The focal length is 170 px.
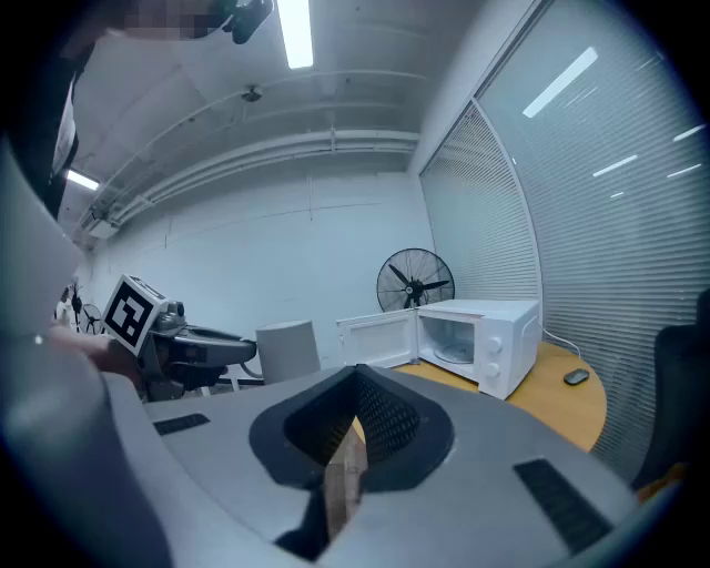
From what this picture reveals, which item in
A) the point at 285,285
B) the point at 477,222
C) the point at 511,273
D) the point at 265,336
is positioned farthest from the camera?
the point at 285,285

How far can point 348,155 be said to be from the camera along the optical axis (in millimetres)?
1994

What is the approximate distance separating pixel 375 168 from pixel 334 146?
26.86 inches

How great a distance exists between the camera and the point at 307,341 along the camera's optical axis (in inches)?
8.47

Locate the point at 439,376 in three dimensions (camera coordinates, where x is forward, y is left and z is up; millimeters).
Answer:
(557, -321, -359)

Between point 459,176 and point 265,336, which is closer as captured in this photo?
point 265,336

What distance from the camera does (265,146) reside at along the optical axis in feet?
4.54

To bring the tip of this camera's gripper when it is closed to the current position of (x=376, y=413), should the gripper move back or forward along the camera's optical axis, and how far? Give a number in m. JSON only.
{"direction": "back", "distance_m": 0.028}

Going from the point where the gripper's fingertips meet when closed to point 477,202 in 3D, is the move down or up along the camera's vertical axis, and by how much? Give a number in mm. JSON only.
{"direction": "up", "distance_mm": 657}

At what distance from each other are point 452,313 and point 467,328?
0.32 metres

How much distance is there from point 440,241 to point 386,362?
1.40 m

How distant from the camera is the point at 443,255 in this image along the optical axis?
5.184 feet

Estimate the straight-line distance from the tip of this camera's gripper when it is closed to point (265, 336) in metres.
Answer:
0.14

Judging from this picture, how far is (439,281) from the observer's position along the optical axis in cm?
138.8

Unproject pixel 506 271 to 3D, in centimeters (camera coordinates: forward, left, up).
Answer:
(87.6, -97.6, 7.8)

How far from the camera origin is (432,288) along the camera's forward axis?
143.3cm

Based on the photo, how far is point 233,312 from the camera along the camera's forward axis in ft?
5.67

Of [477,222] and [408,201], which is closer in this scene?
[477,222]

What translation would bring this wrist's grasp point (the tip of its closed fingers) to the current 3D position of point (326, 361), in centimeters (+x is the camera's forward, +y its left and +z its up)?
(167.5, 32.7, -82.7)

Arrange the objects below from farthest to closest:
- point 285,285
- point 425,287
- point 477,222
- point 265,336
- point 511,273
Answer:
point 285,285 > point 425,287 > point 477,222 > point 511,273 > point 265,336

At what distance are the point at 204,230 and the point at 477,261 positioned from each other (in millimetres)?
3128

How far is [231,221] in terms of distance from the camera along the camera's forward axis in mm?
1811

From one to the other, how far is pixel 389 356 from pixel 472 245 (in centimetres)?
110.1

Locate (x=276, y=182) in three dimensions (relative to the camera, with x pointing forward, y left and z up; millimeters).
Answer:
(1892, 1044, 1326)

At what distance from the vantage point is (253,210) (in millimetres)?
1844

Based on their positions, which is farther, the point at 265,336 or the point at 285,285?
the point at 285,285

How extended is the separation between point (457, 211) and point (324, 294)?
60.91 inches
